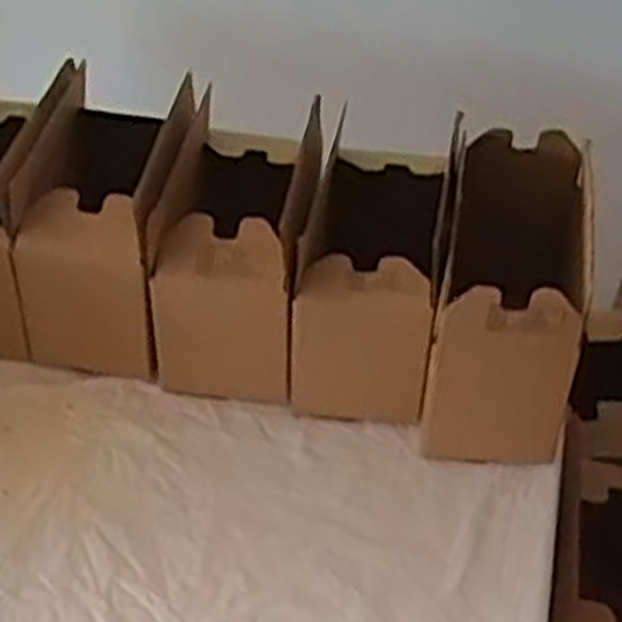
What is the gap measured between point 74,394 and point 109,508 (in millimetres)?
130

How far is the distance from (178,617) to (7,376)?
288 millimetres

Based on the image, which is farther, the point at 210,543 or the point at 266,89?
the point at 266,89

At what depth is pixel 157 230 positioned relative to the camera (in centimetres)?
77.6

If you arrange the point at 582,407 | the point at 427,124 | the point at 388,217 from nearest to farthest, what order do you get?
the point at 388,217 < the point at 582,407 < the point at 427,124

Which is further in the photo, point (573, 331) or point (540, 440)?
point (540, 440)

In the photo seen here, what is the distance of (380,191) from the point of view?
0.897 metres

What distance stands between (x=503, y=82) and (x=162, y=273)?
0.418 meters

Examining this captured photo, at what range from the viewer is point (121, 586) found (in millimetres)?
742

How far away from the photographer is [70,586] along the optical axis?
737 millimetres

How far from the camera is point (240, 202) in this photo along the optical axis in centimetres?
89.1

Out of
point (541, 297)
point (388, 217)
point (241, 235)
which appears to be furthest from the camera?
point (388, 217)

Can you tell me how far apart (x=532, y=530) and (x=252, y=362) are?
0.835 ft

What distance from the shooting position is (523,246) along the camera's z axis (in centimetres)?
94.4

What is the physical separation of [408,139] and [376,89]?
84mm

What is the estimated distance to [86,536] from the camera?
770 mm

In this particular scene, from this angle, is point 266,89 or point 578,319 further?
point 266,89

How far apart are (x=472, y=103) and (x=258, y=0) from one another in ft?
0.784

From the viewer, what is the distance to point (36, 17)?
126.9 centimetres

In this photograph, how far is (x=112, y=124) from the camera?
2.930 feet

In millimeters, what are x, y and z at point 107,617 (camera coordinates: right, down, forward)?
(-144, 218, 721)

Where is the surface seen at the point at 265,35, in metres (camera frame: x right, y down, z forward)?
(-0.049, -0.288, 1.107)

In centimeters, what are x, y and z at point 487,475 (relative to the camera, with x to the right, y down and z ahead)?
(13.8, 12.8, 81.4)
